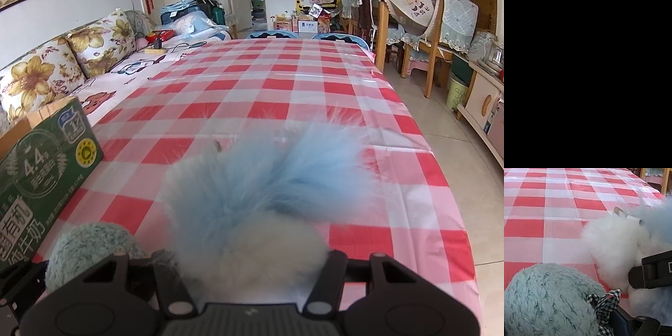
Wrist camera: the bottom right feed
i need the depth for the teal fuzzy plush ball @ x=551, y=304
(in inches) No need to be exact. 4 in
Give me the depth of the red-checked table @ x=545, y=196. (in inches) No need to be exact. 15 in
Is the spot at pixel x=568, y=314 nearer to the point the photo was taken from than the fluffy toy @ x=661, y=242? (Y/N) Y
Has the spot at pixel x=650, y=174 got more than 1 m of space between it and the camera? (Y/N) Y
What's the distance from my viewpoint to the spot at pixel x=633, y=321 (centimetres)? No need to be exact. 10 cm
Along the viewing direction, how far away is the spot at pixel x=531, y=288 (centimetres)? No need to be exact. 11 cm
